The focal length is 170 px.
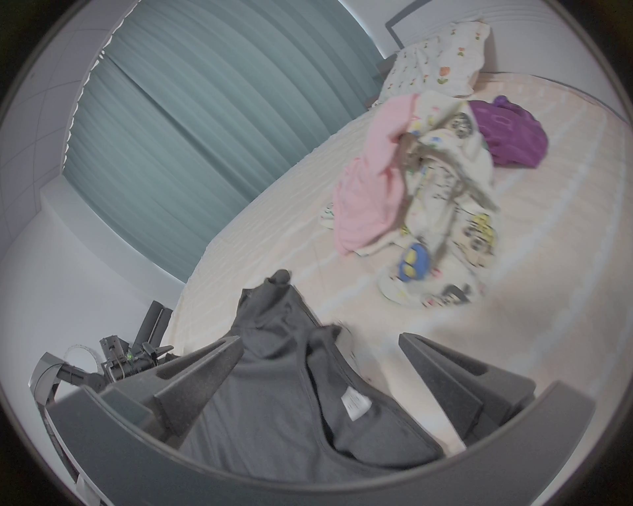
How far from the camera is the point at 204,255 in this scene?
121.5cm

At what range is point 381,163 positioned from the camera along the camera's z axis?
0.547 feet

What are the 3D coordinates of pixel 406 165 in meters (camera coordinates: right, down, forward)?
(0.102, -0.100, 0.167)

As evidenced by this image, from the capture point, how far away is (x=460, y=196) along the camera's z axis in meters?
0.123

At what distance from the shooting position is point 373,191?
0.188m

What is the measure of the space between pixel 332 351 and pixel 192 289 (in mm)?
991

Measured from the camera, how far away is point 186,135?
1.026 m

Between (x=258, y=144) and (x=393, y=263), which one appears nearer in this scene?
(x=393, y=263)

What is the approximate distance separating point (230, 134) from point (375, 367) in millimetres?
1616

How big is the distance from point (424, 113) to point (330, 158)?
0.522 meters

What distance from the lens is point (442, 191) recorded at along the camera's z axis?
141mm

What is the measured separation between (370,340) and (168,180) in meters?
1.986

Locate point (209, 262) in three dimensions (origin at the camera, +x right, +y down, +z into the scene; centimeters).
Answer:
(-61.8, 5.2, 89.4)

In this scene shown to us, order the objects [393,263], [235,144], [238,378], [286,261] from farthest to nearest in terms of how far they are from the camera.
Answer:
[235,144] → [286,261] → [238,378] → [393,263]

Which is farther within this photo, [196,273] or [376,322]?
[196,273]

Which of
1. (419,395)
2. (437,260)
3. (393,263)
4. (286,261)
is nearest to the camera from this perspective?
(419,395)

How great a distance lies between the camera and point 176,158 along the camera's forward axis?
1.134 m

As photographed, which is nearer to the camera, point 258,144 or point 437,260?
point 437,260

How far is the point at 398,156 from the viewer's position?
0.534ft

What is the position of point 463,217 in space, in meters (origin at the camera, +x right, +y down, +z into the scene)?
(0.129, -0.031, 0.118)

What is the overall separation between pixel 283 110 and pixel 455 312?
4.957ft

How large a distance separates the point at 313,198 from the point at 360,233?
285mm

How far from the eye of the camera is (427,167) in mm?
154
